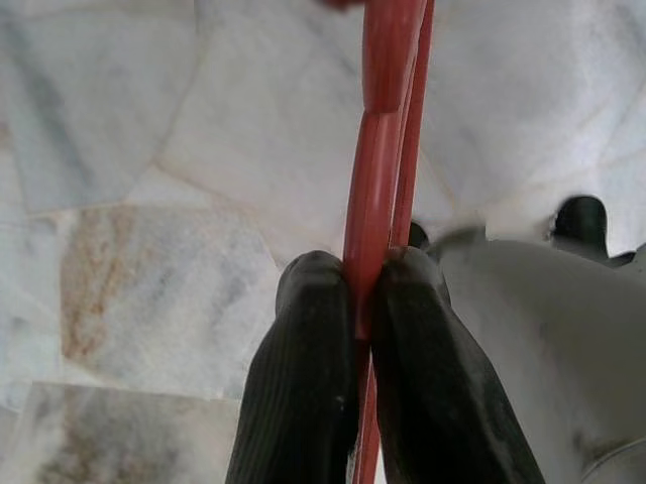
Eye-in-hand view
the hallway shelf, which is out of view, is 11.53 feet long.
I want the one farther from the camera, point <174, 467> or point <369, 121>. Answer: Point <174, 467>
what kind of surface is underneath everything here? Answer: a pale stone tile floor
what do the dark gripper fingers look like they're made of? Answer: black rubber or plastic
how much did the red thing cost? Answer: can't tell from the photo
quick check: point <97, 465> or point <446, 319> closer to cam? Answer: Point <446, 319>
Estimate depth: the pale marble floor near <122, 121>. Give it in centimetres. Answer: 65.7 centimeters
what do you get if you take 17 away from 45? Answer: taking 17 away from 45 leaves 28.
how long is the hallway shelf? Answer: 11.53 feet
